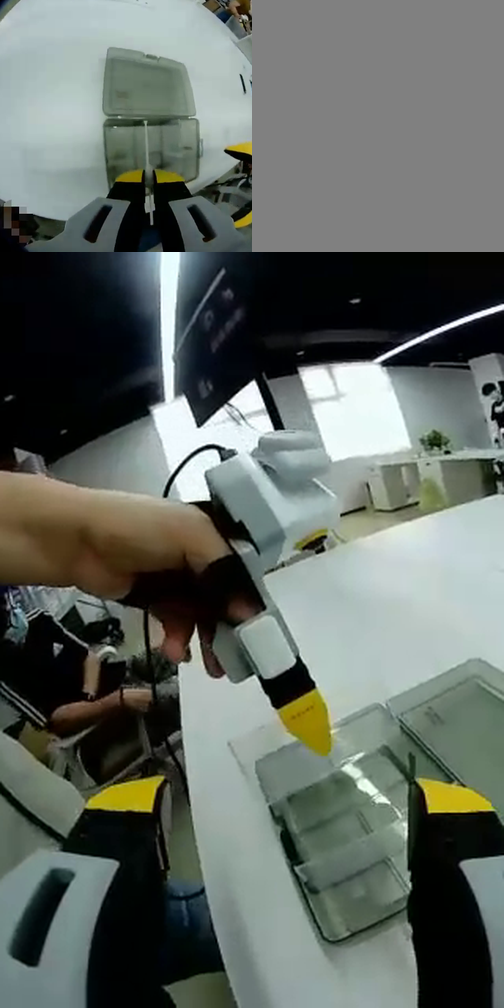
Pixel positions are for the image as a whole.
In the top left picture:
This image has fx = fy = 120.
**Question:** Point (50, 151) is less than 7 cm from camera, true?
a) Yes b) No
**Answer:** b

**Question:** Quick one: depth of point (90, 69)?
a) 18 cm b) 52 cm c) 31 cm
**Answer:** a

**Question:** what depth is point (213, 31) at
a) 88 cm b) 143 cm c) 54 cm d) 33 cm
**Answer:** d

**Question:** What's the camera's distance to point (205, 52)?
a) 27 cm b) 13 cm
**Answer:** a

**Question:** Camera-wise, point (186, 75) or point (116, 117), which is closer?
a) point (186, 75) b) point (116, 117)
**Answer:** b

